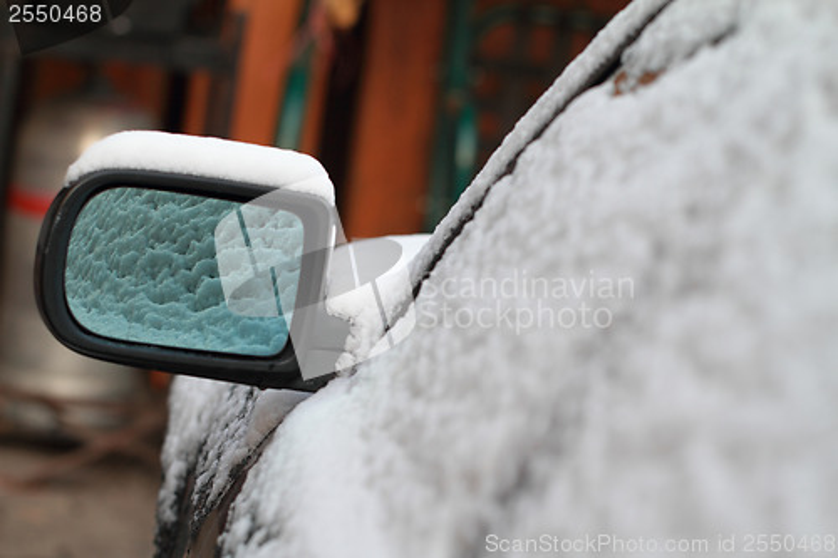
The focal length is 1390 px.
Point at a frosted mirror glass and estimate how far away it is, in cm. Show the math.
Location: (185, 272)
Opposite edges: (67, 257), (297, 285)
Span in pixels = sqrt((297 - 67)^2 + (285 - 257)^2) = 232 px
Actual span: about 16.9 cm
Distance = focal length * actual span / span in pixels = 1390 * 16.9 / 232 = 101.3 cm
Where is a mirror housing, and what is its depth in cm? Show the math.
Location: (210, 183)
Opposite edges: (59, 193), (347, 324)
Span in pixels = sqrt((347 - 59)^2 + (324 - 193)^2) = 316 px
Actual span: about 22.2 cm
Distance = focal length * actual span / span in pixels = 1390 * 22.2 / 316 = 97.7 cm
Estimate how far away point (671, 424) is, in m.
0.722
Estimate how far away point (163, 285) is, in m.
1.020
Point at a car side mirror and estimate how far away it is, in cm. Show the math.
Location: (193, 260)
Opposite edges: (42, 227), (347, 327)
Span in pixels = sqrt((347 - 42)^2 + (327 - 227)^2) = 321 px
Actual span: about 23.1 cm
Distance = focal length * actual span / span in pixels = 1390 * 23.1 / 321 = 100.0 cm
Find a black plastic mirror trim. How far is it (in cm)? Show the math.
Location: (180, 357)
Opposite edges: (36, 260), (320, 300)
Span in pixels = sqrt((320 - 36)^2 + (300 - 260)^2) = 287 px
Actual span: about 20.3 cm
Distance = focal length * actual span / span in pixels = 1390 * 20.3 / 287 = 98.3 cm
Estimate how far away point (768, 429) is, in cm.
69.6
